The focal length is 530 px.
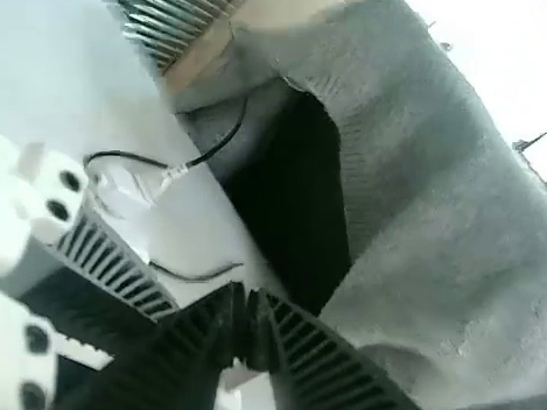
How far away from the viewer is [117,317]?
0.370 ft

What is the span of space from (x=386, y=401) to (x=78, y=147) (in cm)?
31.8

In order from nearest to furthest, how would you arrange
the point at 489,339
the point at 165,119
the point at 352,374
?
the point at 352,374, the point at 489,339, the point at 165,119

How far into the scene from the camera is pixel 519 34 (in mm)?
2160

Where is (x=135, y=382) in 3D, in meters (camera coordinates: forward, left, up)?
(0.092, 0.024, -0.031)

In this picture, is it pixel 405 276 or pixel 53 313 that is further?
pixel 405 276

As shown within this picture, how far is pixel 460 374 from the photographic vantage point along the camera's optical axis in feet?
1.092

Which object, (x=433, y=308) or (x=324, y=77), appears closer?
(x=433, y=308)

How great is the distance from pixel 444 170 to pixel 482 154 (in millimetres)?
27

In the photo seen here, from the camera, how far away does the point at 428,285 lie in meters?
0.353

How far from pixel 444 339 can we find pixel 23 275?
0.950ft

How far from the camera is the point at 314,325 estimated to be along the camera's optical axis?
113mm

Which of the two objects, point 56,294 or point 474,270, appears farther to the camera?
point 474,270

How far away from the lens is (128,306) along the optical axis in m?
0.113

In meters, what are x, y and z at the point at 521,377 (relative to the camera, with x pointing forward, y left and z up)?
(0.336, -0.157, -0.110)

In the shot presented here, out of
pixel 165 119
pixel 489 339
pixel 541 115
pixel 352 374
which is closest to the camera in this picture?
pixel 352 374

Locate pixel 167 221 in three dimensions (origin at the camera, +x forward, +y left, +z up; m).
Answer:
(0.408, 0.082, -0.013)

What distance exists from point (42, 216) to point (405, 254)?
0.309 meters

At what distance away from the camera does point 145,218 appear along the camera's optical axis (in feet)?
1.268

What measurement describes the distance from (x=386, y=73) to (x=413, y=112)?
0.144ft

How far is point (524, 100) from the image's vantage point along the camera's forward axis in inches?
88.29

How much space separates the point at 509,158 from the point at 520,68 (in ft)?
6.816

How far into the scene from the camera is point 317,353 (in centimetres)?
10.4
